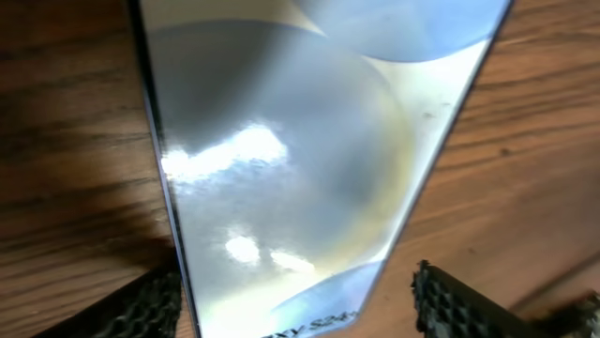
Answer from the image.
the phone left-right offset - right 0.2 centimetres
EE-frame vertical error the phone - up 5.8 centimetres
